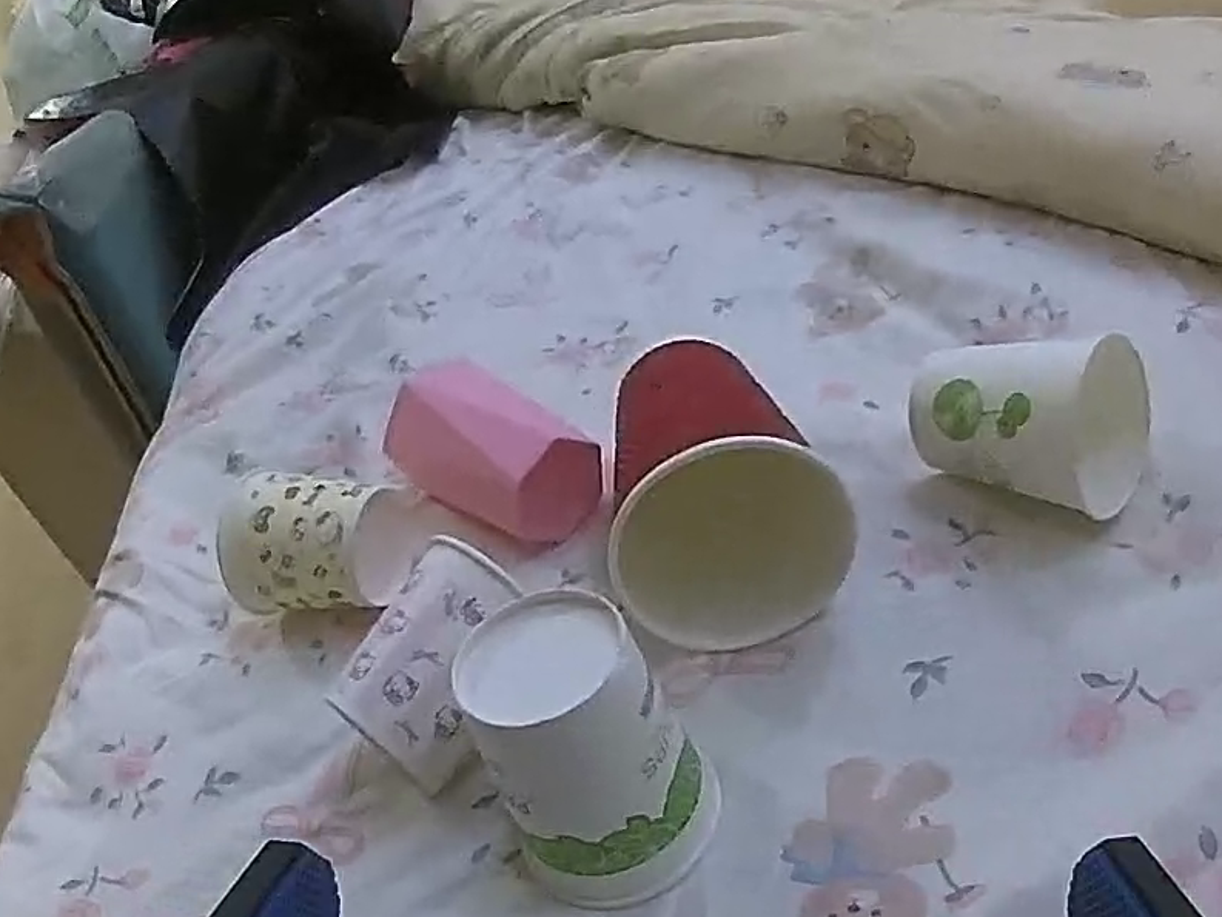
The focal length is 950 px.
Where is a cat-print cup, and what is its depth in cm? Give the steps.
Position in the image: (419, 658)
Opposite edges: (383, 750), (501, 569)
Apparent size = sqrt((501 - 383)^2 + (750 - 569)^2) = 216 px
Actual size: about 7.3 cm
Distance from the camera = focal length * actual size / apparent size = 950 * 7.3 / 216 = 32.1 cm
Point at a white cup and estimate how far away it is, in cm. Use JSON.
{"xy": [1027, 427], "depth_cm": 32.6}
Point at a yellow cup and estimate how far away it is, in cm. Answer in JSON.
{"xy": [301, 540], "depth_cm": 37.8}
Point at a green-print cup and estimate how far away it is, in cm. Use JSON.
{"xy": [587, 746], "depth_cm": 25.2}
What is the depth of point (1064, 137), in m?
0.446
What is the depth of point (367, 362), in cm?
56.9
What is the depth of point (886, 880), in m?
0.267
